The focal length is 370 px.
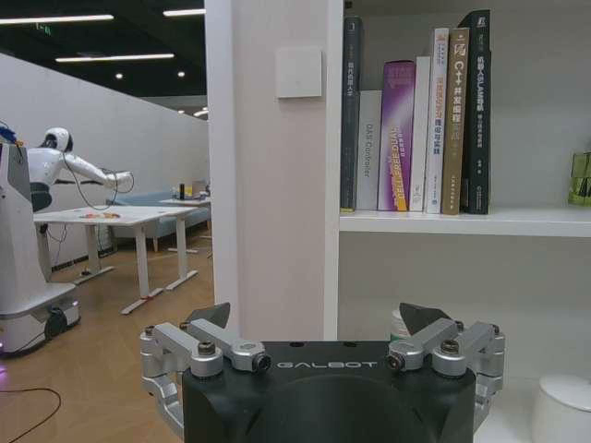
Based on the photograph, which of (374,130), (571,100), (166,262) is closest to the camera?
(374,130)

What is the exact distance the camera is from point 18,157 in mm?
2146

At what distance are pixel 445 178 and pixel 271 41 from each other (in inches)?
16.59

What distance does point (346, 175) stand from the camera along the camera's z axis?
19.87 inches

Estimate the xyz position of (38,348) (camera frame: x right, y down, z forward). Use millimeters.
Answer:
(-1639, 778, 2280)

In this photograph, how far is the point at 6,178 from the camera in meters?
2.069

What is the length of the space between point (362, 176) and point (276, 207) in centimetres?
24.2

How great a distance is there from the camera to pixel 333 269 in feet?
1.535

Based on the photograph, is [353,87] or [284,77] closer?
[353,87]

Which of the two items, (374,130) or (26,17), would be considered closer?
(374,130)

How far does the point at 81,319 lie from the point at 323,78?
2813 mm

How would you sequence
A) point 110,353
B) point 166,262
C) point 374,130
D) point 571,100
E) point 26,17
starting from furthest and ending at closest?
1. point 26,17
2. point 166,262
3. point 110,353
4. point 571,100
5. point 374,130

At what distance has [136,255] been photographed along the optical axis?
457.2 centimetres

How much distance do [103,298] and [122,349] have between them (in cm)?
103.6

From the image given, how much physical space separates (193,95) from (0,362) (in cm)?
503.4

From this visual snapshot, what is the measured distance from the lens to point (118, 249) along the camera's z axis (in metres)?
4.861

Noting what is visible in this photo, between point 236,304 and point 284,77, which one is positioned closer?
point 284,77

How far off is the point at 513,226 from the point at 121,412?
6.215ft

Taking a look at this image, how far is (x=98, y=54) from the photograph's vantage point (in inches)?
230.66

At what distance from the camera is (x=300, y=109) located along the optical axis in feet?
2.240

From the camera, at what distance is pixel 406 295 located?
70.0cm

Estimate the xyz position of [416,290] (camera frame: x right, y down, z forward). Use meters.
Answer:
(0.230, 0.124, 0.697)

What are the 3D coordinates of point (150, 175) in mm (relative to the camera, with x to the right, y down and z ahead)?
(-2192, -750, 5402)
